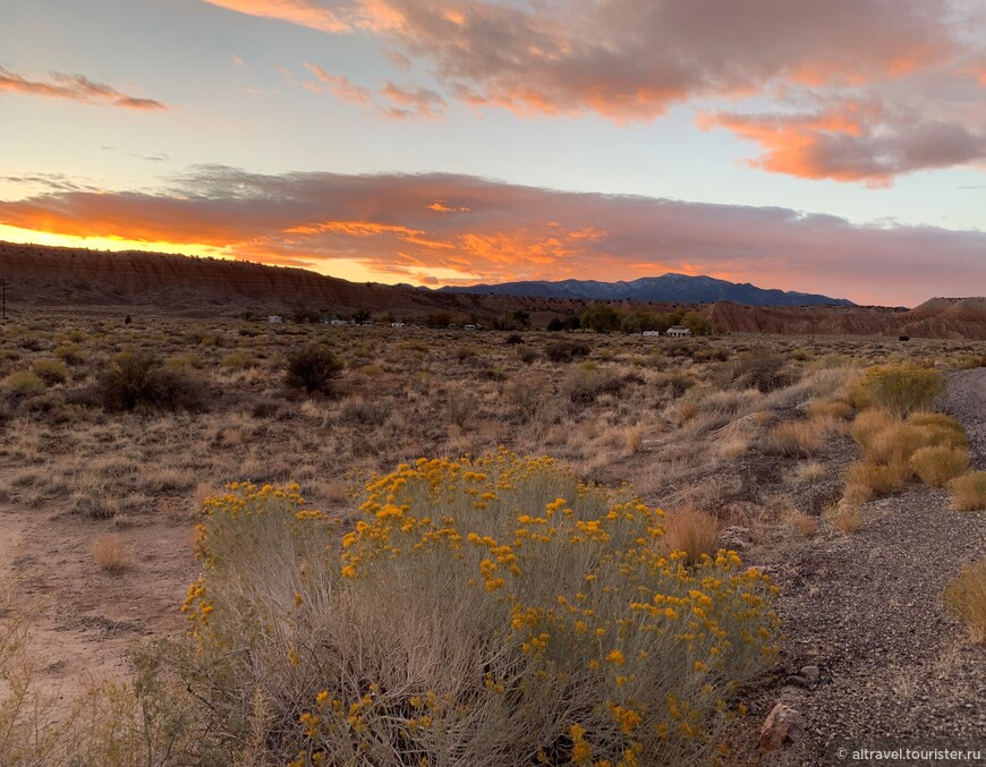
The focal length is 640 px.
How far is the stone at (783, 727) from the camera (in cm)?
359.8
